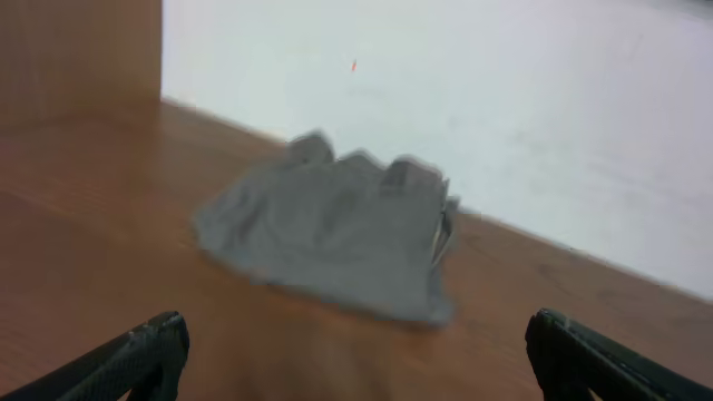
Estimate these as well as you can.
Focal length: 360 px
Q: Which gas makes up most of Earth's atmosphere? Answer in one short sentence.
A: Nitrogen makes up most of Earth's atmosphere.
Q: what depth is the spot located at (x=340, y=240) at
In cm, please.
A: 37
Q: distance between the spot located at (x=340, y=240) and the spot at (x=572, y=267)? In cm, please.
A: 39
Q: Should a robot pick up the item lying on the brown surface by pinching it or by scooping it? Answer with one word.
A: Pinching
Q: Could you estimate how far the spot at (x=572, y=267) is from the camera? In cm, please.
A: 55
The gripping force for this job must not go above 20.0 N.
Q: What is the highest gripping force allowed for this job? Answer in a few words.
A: 20.0 N
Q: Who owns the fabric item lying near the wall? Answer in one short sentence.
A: The photo doesn't show who owns it, so I can't tell.
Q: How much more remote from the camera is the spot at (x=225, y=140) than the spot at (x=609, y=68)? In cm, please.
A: 11
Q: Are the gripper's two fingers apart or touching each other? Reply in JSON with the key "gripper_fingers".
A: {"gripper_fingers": "apart"}
